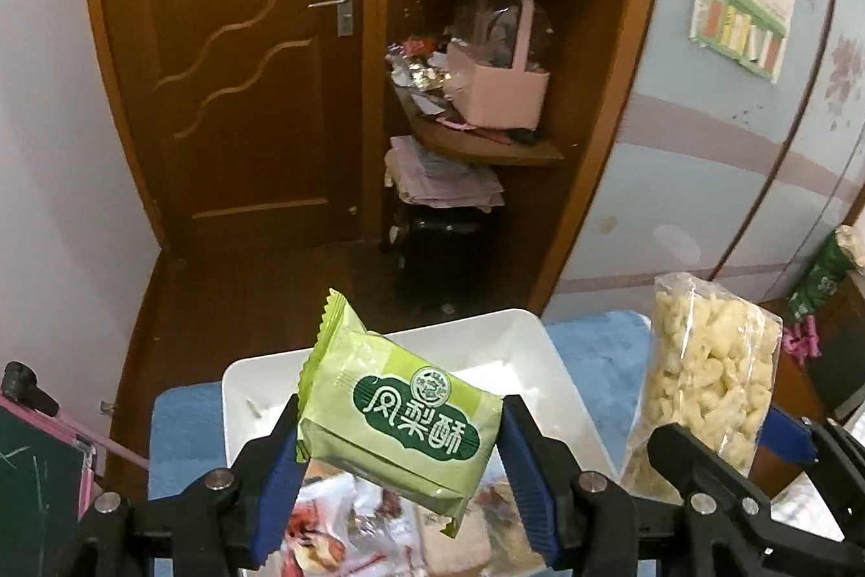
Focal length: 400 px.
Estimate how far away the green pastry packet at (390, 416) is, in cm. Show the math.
Real size ≈ 3.7 cm
Edges: (360, 477), (420, 358)
Size in the image = sqrt((420 - 360)^2 + (477 - 358)^2) = 133 px
Depth = focal length * real size / size in the image = 400 * 3.7 / 133 = 11.1 cm
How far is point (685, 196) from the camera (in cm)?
80.0
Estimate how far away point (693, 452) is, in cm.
9.6
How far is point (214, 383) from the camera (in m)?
0.415
